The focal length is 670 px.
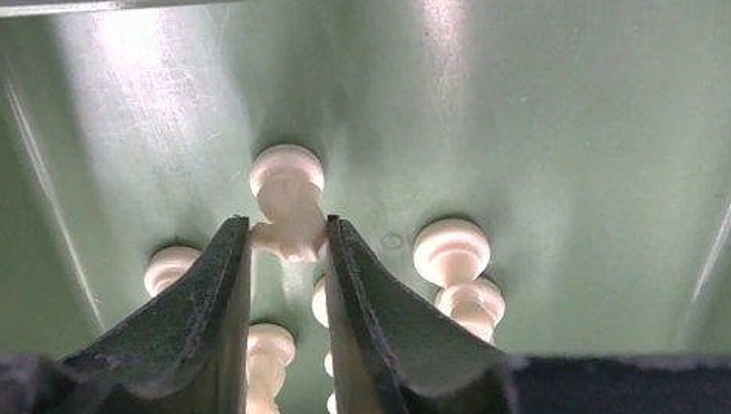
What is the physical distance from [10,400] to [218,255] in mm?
85

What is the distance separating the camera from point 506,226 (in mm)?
180

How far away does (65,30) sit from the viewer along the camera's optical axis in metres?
0.133

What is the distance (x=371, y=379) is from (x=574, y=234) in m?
0.128

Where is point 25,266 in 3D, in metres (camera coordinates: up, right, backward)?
(-0.014, -0.079, -0.149)

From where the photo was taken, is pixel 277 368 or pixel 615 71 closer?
pixel 615 71

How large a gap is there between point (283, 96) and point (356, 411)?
0.086 m

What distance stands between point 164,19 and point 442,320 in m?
0.086

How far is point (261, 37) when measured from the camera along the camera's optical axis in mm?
139

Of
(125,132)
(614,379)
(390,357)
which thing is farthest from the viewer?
(125,132)

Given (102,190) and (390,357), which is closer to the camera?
(390,357)

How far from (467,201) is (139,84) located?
0.281 feet

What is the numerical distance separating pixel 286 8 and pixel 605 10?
0.066 meters

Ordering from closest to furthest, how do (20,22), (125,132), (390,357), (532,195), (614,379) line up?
(614,379), (390,357), (20,22), (125,132), (532,195)

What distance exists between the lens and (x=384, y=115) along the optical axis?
154 mm

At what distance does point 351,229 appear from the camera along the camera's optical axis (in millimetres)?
135

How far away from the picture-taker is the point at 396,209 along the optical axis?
17.3 centimetres

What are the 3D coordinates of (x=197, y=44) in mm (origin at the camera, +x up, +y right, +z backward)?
(35, -36, -138)

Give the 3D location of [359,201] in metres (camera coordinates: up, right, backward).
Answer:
(0.002, -0.002, -0.171)

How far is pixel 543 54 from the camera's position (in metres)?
0.147

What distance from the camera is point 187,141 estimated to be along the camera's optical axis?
0.505ft

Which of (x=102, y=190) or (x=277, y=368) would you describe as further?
(x=277, y=368)

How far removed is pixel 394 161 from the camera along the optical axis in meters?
0.163
